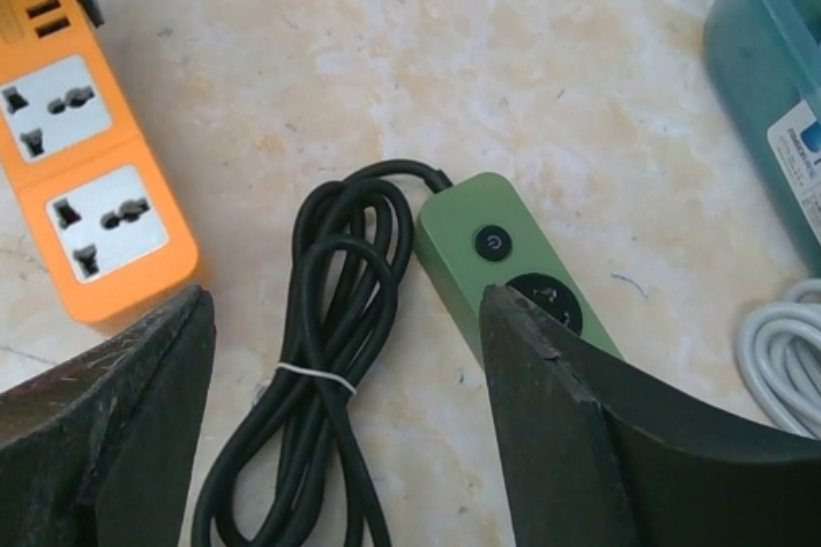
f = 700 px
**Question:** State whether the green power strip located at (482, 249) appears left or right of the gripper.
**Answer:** right

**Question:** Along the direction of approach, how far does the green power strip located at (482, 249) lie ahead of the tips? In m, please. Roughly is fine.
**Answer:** 0.10 metres

